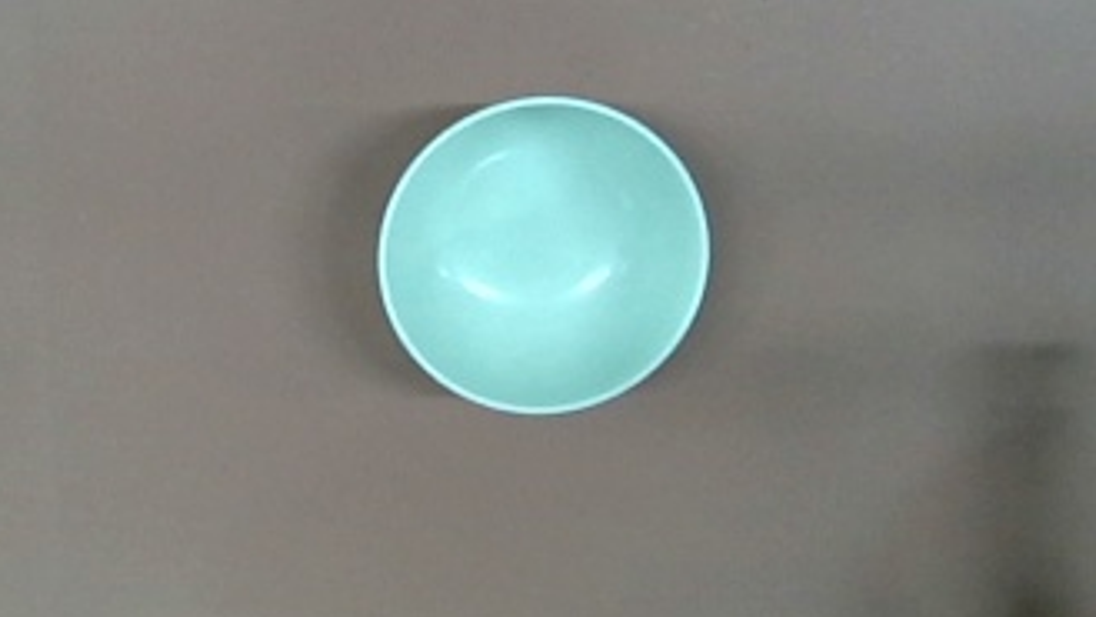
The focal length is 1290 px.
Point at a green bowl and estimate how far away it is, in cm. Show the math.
Pixel: (544, 241)
Edges: (381, 255), (711, 255)
Span in the image = 711 − 381 = 330 px
True span ≈ 13.8 cm
Depth = focal length × true span / span in the image = 1290 × 13.8 / 330 = 53.9 cm
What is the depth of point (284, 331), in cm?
59.2
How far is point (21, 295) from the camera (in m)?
0.587
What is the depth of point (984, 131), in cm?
56.5
